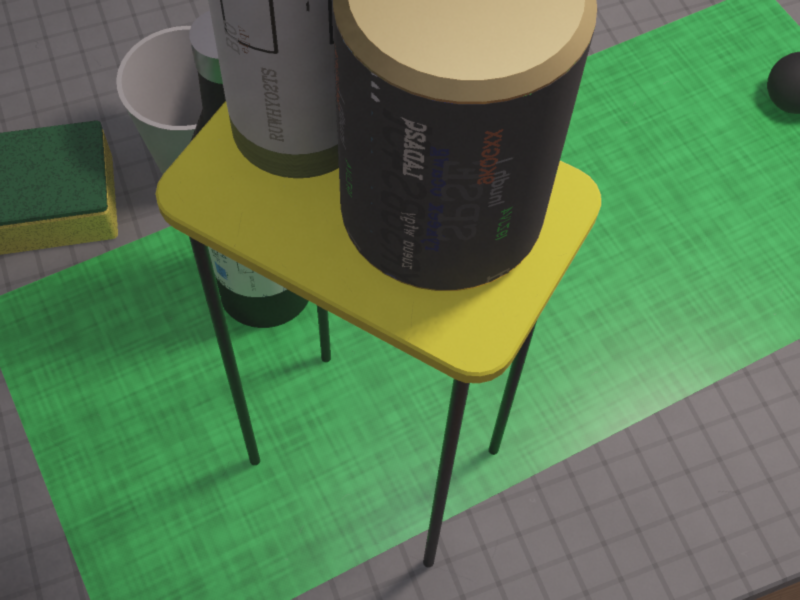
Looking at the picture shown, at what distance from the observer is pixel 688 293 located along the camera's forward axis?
2.278 feet

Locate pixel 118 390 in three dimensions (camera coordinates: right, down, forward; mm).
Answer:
(-169, 54, 651)

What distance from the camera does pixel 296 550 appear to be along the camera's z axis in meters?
0.607

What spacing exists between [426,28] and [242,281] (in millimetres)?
353

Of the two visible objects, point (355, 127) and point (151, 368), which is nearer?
point (355, 127)

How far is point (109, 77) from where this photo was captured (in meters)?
0.767

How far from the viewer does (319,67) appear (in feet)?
1.147

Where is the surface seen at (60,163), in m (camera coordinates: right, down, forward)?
(-0.215, -0.086, 0.684)

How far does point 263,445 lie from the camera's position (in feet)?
2.089

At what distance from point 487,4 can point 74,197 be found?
0.439 m

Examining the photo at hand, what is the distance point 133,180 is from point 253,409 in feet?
0.619

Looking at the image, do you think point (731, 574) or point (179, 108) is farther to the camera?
point (179, 108)

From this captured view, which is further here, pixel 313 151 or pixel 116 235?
pixel 116 235

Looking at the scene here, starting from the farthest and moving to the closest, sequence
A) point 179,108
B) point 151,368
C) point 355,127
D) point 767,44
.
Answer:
1. point 767,44
2. point 179,108
3. point 151,368
4. point 355,127

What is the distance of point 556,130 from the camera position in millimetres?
317

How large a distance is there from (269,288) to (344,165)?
0.291 meters

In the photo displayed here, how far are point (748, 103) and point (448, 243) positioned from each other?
1.638 ft

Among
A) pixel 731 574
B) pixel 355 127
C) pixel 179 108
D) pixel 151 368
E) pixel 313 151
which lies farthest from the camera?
pixel 179 108

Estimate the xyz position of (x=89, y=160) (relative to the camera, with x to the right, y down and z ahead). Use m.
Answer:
(-0.197, -0.088, 0.685)

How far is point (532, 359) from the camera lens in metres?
0.669

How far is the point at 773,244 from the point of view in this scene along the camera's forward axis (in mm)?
714

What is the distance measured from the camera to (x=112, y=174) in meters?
0.719

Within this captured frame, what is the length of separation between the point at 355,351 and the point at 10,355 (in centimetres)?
21.1
